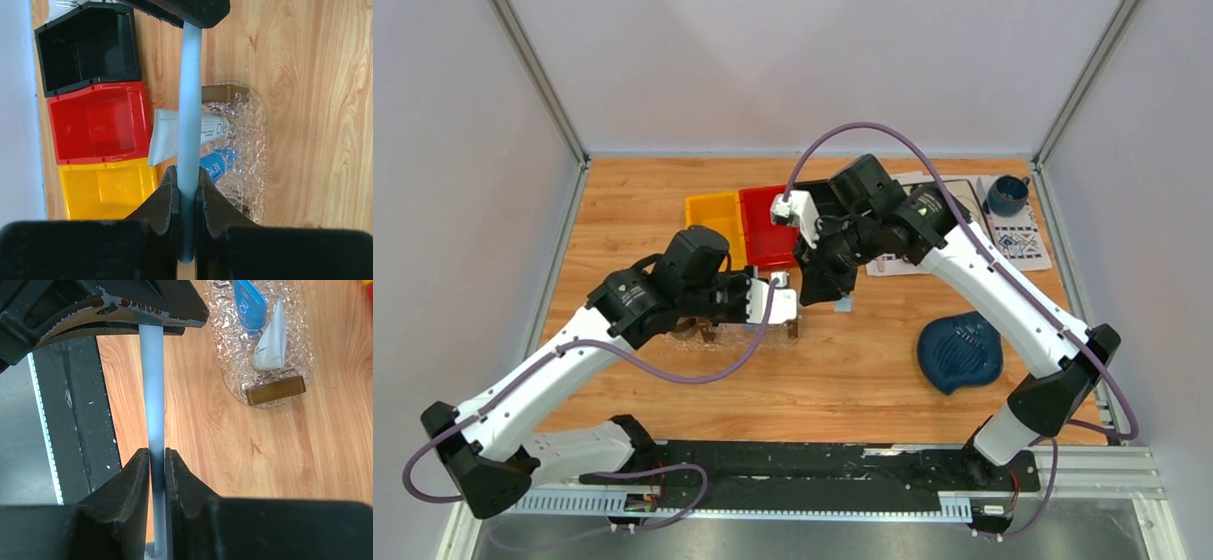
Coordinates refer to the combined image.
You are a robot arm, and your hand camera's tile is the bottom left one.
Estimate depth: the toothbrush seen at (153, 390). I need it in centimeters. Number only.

14.0

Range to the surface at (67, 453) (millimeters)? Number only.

449

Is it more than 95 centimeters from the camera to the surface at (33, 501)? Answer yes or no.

no

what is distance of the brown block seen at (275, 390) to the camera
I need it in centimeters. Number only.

31.1

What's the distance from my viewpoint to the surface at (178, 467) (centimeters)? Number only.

11.2

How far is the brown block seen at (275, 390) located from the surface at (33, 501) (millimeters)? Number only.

434

